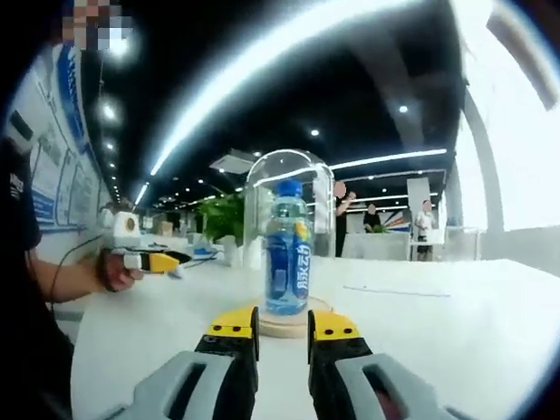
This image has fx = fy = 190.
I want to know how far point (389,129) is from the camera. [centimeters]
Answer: 275.3 centimeters
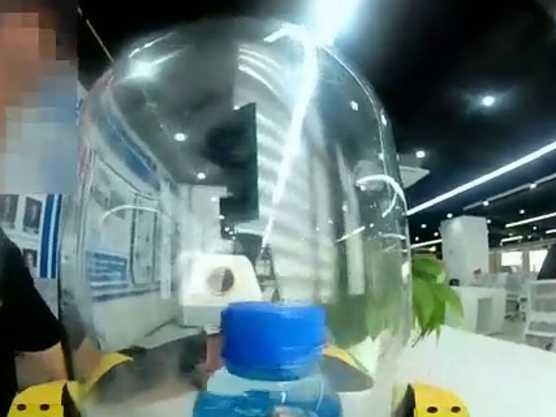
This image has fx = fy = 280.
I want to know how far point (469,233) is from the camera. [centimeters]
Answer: 487.6 centimeters
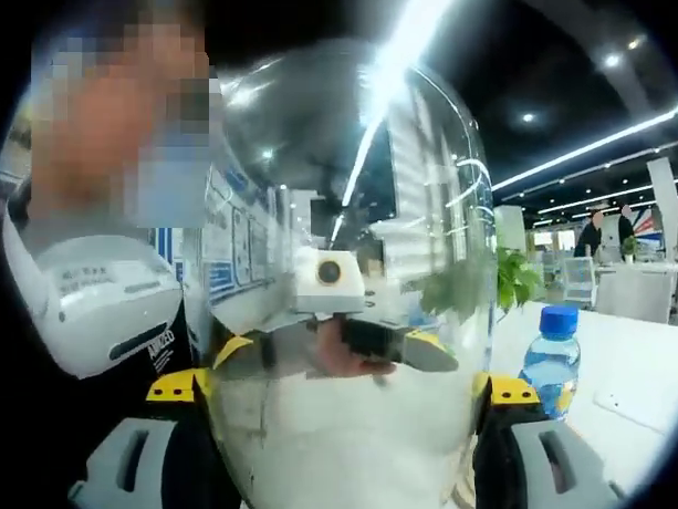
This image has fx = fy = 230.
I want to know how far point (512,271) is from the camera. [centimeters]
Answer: 47.3 centimeters
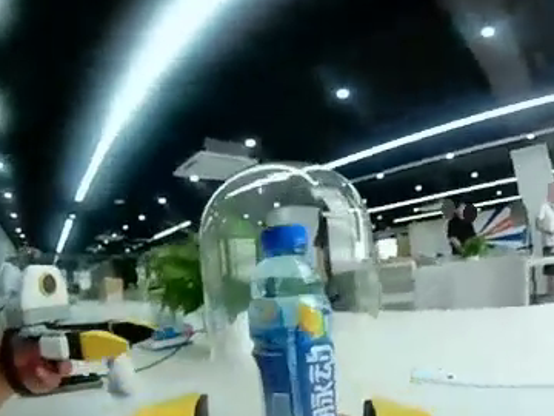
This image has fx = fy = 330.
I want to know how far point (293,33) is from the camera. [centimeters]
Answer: 242.9 centimeters
